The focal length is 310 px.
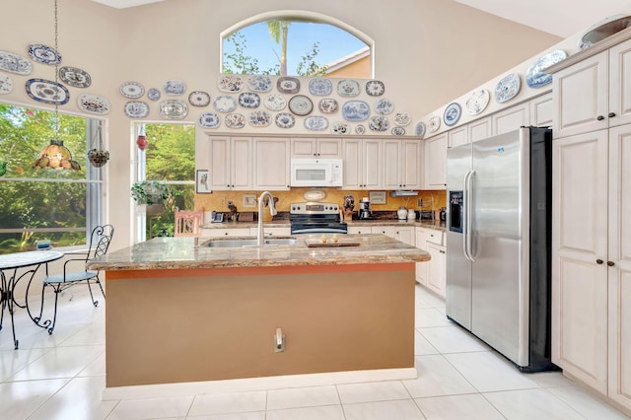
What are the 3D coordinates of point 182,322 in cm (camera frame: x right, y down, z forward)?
(-82, 70, 193)

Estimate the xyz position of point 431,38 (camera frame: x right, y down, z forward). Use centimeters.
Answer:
(181, -267, 489)

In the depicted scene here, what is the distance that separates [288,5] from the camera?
473 cm

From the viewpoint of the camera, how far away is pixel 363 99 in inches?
192

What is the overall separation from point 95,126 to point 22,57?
100 cm

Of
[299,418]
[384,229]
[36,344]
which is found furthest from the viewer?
[384,229]

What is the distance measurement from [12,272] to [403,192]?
509 cm

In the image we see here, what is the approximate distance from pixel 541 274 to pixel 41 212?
213 inches

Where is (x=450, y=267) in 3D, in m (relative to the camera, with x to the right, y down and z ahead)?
(1.30, 0.56, 3.04)

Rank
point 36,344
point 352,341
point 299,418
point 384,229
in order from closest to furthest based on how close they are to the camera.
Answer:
point 299,418
point 352,341
point 36,344
point 384,229

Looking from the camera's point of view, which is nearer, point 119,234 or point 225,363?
point 225,363

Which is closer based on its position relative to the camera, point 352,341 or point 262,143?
point 352,341

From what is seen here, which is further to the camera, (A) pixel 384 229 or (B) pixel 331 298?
(A) pixel 384 229

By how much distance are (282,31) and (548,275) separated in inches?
185

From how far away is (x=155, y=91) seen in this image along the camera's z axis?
4.52 m

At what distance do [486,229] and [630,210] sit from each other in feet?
2.95

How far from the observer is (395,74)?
4.91m

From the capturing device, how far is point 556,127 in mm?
2133

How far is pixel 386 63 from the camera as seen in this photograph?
4.89 metres

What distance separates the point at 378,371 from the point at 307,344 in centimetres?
51

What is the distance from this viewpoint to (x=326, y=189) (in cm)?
485

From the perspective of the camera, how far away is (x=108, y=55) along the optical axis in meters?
4.36

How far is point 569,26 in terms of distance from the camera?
14.5 feet
